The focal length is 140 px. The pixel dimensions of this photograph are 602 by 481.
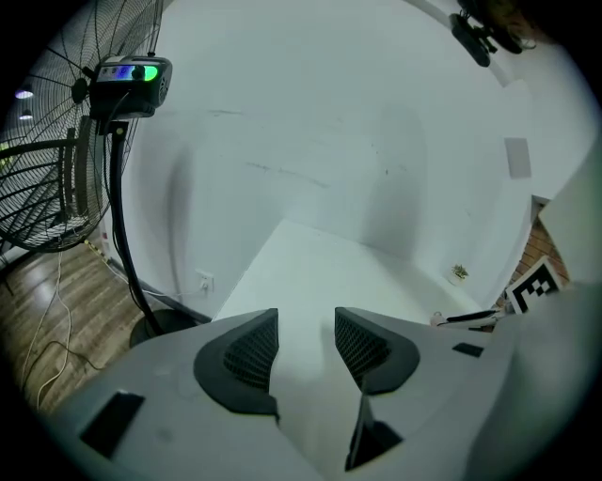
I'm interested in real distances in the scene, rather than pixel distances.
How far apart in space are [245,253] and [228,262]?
0.090 metres

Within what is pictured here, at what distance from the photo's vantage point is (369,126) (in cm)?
33.0

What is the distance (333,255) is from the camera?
0.311 m

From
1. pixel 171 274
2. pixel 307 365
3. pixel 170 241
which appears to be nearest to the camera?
pixel 307 365

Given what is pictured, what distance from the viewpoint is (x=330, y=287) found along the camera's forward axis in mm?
201

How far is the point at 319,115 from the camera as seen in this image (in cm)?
32.7

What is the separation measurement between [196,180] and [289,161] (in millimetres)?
324

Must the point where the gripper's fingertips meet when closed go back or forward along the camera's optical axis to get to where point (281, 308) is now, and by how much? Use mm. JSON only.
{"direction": "forward", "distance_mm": 28}

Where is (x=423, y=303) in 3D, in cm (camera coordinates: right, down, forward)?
(25.4, 13.3, 22.9)

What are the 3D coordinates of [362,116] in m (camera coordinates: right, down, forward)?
(0.177, -0.366, 0.319)

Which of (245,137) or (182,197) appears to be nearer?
(245,137)

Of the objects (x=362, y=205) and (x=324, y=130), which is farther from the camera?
(x=362, y=205)

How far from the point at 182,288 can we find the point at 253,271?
719 mm

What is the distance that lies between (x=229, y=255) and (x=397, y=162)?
653 mm

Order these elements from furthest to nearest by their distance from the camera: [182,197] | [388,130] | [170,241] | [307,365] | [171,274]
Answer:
[171,274] → [170,241] → [182,197] → [388,130] → [307,365]

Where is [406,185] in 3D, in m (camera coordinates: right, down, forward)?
(0.341, -0.180, 0.387)

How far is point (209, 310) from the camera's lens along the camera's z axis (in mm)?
631

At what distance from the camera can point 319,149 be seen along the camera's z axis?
36.5cm

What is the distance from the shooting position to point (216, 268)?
520 millimetres

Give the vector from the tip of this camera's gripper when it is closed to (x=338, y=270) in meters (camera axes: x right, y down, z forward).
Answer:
(0.058, 0.002, 0.146)

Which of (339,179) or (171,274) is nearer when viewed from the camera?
(339,179)

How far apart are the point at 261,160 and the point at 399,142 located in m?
0.427

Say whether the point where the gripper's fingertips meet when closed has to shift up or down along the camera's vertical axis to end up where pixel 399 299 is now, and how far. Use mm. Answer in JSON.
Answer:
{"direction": "down", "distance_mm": 56}

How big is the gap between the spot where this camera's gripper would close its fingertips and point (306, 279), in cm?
8.9

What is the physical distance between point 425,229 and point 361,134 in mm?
406

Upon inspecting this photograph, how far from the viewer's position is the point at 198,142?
35.0 cm

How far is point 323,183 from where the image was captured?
1.314 ft
